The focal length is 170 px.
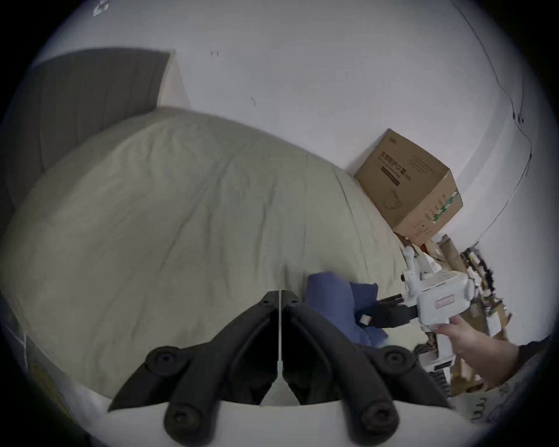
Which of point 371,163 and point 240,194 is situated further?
point 371,163

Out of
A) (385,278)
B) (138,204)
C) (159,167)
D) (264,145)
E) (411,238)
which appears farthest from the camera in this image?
(411,238)

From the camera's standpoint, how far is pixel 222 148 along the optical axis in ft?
1.751

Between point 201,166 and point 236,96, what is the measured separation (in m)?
0.679

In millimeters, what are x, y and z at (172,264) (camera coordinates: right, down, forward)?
(-162, 61, 211)

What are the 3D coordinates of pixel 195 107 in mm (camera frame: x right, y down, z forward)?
(-508, -705, 754)

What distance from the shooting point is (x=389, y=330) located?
0.304m

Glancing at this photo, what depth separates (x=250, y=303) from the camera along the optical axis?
23.0cm

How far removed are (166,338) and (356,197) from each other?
3.031 feet

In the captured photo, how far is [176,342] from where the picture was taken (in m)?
0.144

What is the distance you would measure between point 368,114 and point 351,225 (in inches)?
34.47

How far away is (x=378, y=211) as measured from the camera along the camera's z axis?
2.931 feet

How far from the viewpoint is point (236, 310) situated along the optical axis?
0.214 metres

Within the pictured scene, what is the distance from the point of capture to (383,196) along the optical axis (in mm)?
912

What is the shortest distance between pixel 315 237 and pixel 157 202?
37.0cm

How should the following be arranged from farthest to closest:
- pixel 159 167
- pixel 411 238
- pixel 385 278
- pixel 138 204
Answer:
1. pixel 411 238
2. pixel 385 278
3. pixel 159 167
4. pixel 138 204

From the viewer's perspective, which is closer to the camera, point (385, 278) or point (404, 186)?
point (385, 278)

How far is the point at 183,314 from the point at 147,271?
0.273ft

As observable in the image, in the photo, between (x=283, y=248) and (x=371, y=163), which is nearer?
(x=283, y=248)

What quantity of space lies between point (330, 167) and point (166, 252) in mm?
1012

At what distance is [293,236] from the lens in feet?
1.239

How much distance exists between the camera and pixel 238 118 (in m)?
0.853

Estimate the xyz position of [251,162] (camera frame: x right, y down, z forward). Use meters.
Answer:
(-0.099, -0.213, 0.544)
